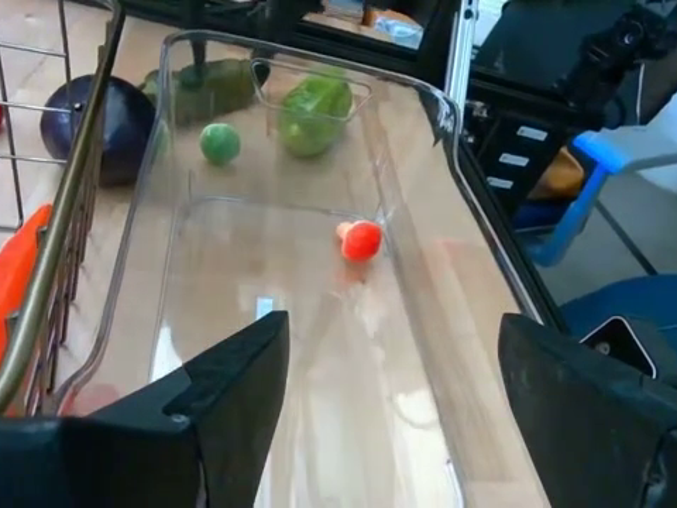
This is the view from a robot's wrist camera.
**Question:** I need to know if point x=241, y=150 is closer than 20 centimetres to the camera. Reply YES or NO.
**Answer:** NO

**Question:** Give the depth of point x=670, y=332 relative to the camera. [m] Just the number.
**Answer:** 0.496

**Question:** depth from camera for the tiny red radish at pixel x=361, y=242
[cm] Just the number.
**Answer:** 30.0

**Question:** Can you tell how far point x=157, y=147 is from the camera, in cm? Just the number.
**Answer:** 29.9

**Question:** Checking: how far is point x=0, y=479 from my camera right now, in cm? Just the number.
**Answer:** 3.6

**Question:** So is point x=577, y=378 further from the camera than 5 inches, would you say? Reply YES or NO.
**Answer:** NO

